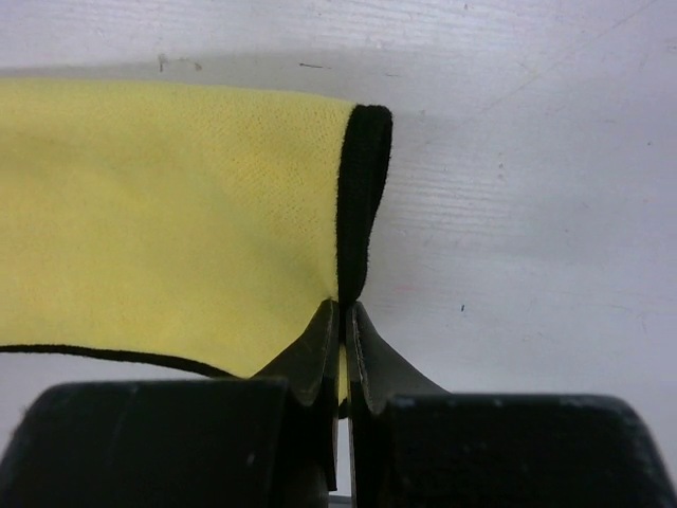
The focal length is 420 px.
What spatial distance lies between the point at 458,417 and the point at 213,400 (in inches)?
0.77

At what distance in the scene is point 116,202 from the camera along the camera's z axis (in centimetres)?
19.3

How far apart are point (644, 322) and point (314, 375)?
0.737ft

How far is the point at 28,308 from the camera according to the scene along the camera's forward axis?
0.734 feet

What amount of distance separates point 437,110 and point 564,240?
0.09 m

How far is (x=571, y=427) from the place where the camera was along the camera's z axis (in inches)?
1.25

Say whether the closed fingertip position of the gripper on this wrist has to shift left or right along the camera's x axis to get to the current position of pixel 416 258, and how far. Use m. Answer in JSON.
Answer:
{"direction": "right", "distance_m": 0.037}

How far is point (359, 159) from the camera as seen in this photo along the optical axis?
14.4 centimetres

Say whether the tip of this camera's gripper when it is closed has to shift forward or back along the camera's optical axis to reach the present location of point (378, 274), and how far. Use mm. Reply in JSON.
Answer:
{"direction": "forward", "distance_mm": 67}

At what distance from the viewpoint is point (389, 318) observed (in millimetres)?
228

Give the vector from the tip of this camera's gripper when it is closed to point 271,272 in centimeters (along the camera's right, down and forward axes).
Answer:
(-3.4, -1.2, 4.5)

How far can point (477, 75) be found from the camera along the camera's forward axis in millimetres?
175

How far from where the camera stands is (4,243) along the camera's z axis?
0.21 metres

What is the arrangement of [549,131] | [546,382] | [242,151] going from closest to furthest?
[242,151] → [549,131] → [546,382]

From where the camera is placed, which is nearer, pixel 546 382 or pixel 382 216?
pixel 382 216

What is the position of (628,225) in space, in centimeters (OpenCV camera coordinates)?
(13.9, -1.7, 20.3)

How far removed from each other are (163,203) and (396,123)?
112mm

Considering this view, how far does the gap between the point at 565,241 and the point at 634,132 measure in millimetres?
56

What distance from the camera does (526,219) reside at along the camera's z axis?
0.20 meters

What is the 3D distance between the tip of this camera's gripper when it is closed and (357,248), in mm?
23

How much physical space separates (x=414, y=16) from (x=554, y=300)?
0.16 meters

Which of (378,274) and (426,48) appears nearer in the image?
(426,48)

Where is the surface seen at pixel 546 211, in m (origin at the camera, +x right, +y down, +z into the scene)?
(0.097, -0.024, 0.201)

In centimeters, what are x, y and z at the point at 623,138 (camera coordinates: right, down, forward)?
(12.5, -5.5, 18.5)

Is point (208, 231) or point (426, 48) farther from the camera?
point (208, 231)

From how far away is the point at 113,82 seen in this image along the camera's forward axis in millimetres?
165

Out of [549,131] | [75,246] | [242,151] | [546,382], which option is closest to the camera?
[242,151]
